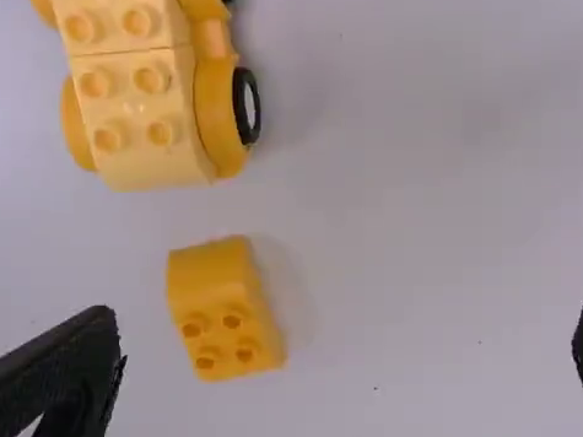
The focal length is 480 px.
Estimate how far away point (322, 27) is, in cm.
17.2
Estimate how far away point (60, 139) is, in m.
0.184
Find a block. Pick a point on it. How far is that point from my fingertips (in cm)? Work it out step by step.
Where the fingertips would meet: pixel (349, 330), depth ~ 9.5 cm
Block: pixel (220, 313), depth ~ 18.2 cm
Forward = object depth - fingertip depth = 18.2 - 9.5 = 8.7 cm
Right of the fingertips ~ -4.9 cm
Down from the fingertips ~ 2.6 cm
Total distance = sqrt(forward**2 + right**2 + down**2) = sqrt(8.7**2 + (-4.9)**2 + 2.6**2) = 10.3 cm
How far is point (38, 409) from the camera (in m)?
0.072
